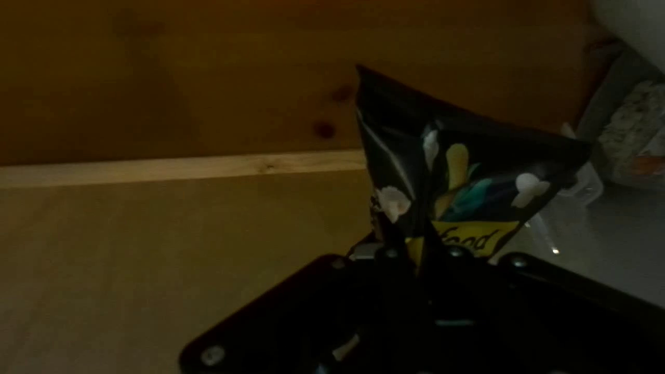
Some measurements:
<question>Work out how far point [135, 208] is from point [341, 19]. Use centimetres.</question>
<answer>31.8</answer>
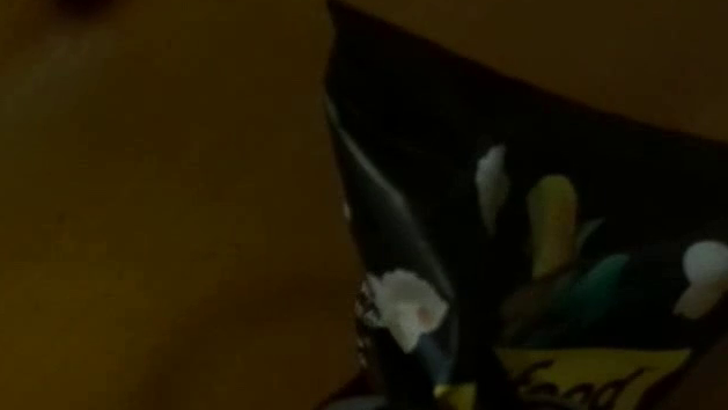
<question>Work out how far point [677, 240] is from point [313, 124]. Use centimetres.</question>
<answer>8.2</answer>
